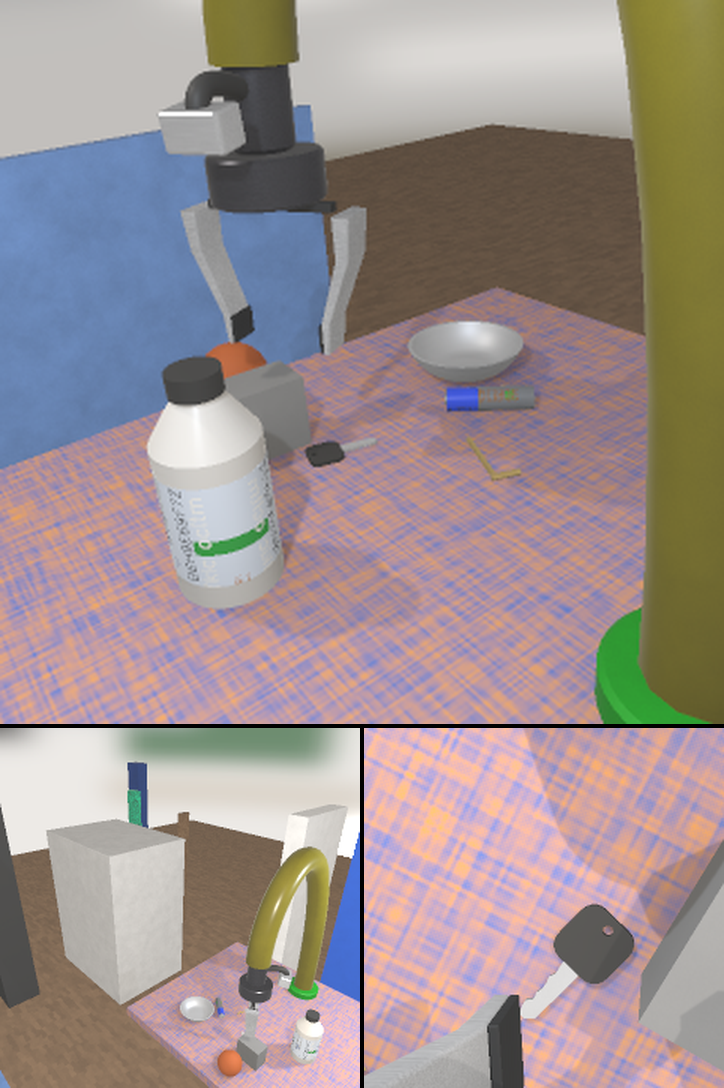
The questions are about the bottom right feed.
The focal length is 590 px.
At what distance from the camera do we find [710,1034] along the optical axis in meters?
0.168

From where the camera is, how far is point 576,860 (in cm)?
22.2

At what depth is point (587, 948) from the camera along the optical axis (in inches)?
8.76

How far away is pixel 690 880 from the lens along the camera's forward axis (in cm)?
21.5

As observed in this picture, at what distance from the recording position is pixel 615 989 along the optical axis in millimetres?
226

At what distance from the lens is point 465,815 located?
227 mm

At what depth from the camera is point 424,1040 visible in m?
0.243

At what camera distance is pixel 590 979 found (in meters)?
0.224
